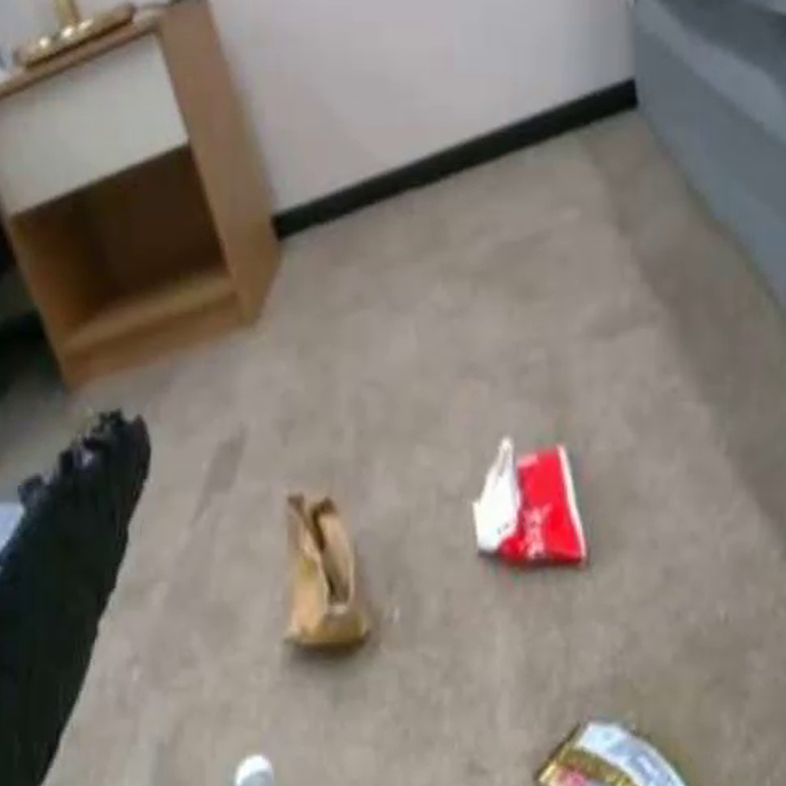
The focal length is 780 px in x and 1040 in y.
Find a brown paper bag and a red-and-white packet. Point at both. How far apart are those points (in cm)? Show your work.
Brown paper bag: pixel (325, 597), depth ≈ 74.0 cm
Red-and-white packet: pixel (529, 524), depth ≈ 78.7 cm
Gap across the image ≈ 20.6 cm
Depth gap = 78.7 - 74.0 = 4.7 cm
Total distance = √(gap across the image² + depth gap²) = √(20.6² + 4.7²) = 21.1 cm
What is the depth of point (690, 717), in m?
0.596
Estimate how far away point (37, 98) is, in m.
1.361
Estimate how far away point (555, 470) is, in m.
0.847
